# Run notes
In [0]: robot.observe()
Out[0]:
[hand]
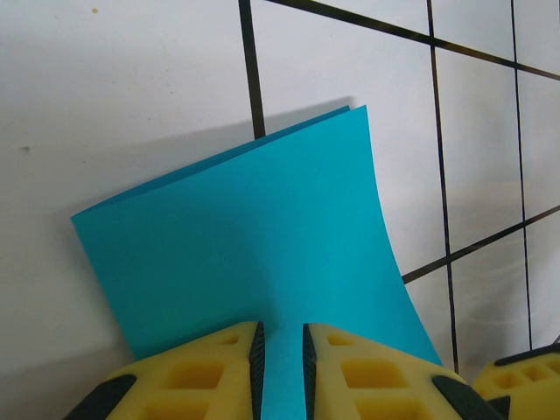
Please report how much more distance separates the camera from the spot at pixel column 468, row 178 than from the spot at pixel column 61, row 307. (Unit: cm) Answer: 10.6cm.
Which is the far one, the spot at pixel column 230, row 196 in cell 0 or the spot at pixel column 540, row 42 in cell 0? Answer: The spot at pixel column 540, row 42 in cell 0.
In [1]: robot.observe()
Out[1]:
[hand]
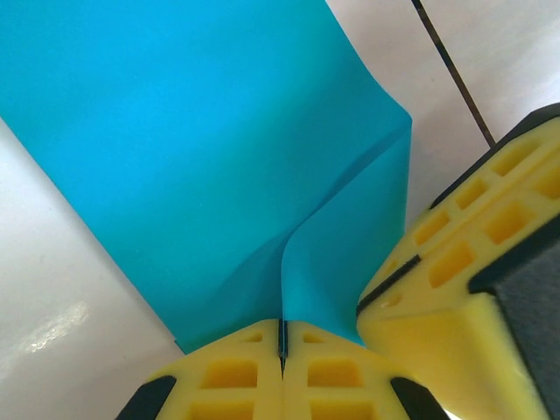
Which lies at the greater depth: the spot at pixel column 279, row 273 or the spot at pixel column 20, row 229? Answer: The spot at pixel column 279, row 273.
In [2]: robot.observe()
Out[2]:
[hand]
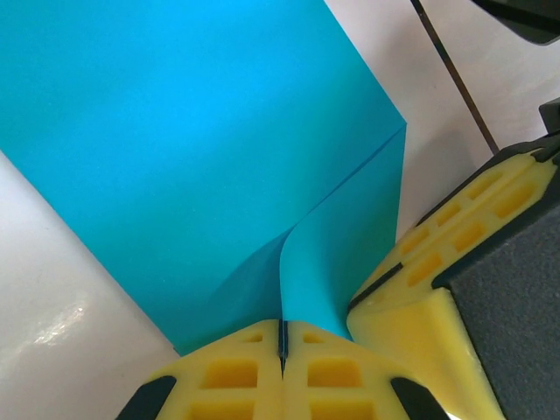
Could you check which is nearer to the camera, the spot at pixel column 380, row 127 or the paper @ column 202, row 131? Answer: The paper @ column 202, row 131.
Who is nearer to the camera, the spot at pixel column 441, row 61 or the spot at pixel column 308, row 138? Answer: The spot at pixel column 308, row 138.
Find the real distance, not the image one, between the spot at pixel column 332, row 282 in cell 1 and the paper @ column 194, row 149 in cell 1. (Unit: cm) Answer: 5.5cm.
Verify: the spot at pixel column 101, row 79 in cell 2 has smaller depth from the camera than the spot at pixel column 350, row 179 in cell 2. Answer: Yep.
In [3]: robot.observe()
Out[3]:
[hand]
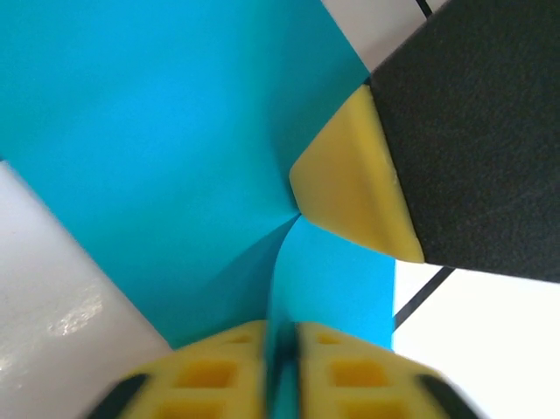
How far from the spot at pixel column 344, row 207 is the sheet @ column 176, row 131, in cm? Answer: 4.8cm.
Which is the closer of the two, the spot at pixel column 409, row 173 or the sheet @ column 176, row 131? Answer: The spot at pixel column 409, row 173.
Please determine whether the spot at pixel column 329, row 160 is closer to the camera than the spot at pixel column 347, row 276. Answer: Yep.
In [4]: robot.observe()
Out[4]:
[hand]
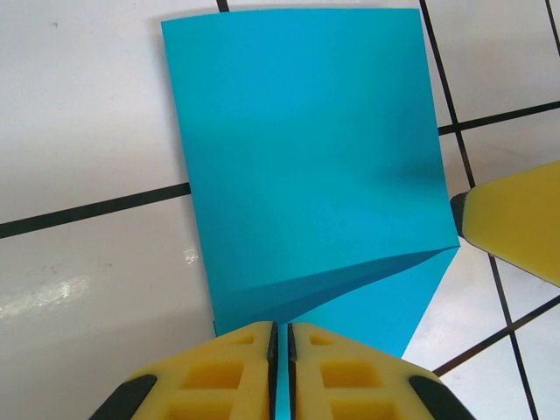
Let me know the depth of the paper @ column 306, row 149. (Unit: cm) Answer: 12.0cm.
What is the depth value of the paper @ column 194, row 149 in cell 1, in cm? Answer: 9.2cm.
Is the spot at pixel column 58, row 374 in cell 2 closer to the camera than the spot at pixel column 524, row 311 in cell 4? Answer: Yep.
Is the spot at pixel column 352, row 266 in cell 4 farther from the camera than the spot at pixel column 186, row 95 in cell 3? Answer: Yep.
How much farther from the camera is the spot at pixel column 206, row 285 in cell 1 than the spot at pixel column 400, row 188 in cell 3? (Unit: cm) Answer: 2.8cm.
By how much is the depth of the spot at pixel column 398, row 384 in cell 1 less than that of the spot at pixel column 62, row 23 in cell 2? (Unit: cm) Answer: 2.0cm.
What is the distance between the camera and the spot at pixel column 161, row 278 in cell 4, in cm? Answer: 10.9cm.
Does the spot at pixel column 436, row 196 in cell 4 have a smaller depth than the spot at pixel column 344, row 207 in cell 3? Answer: Nope.
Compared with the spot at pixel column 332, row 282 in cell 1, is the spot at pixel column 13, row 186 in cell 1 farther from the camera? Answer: Nope.
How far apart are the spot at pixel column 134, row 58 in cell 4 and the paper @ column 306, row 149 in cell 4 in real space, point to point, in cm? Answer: 6.4cm.
